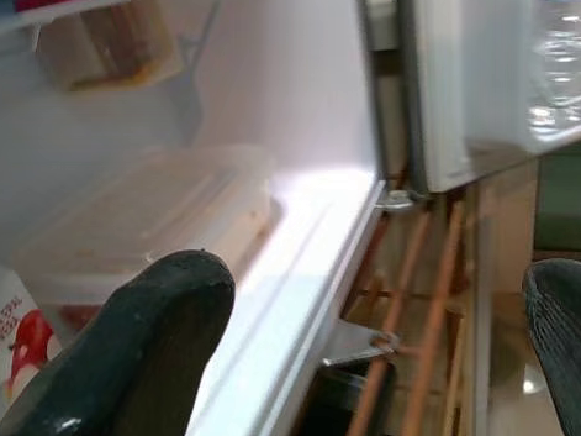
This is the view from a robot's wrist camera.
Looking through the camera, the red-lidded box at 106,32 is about 0.35 meters away.
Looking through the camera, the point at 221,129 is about 0.48 meters away.
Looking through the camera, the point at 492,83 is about 0.37 meters away.
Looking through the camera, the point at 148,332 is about 0.07 meters away.
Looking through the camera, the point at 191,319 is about 0.08 meters away.
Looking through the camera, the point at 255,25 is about 0.42 meters away.
